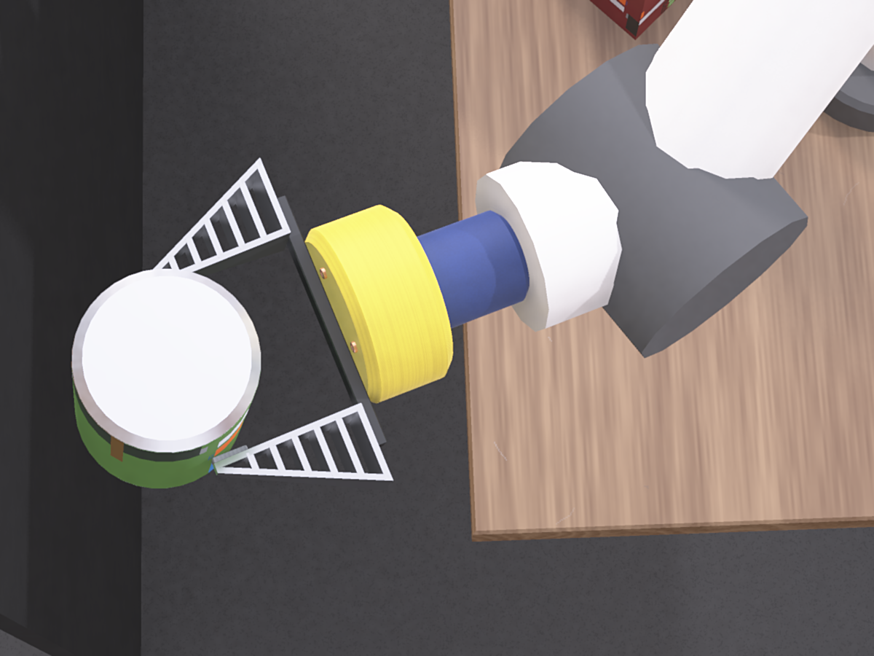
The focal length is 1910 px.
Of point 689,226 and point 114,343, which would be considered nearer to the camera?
point 114,343

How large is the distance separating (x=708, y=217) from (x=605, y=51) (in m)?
0.424

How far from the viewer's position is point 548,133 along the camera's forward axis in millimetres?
826

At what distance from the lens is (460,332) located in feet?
6.730

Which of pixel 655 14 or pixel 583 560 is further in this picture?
pixel 583 560

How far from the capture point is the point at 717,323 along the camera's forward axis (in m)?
1.164

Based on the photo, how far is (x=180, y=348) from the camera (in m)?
0.752

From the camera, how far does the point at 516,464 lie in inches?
44.92

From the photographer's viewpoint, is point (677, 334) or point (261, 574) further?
point (261, 574)

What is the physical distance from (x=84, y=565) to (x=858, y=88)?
2.694 feet

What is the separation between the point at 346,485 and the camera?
0.816 metres

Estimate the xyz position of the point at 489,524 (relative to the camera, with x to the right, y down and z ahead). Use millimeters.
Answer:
(31, 116, 1131)

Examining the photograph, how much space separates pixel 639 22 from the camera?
118.8cm

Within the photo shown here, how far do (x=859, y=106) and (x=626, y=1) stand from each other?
15.6 cm

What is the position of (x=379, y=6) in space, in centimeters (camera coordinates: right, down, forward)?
(-6.5, -36.1, 215.2)

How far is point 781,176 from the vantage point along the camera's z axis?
118.9cm

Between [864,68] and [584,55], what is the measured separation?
0.569ft
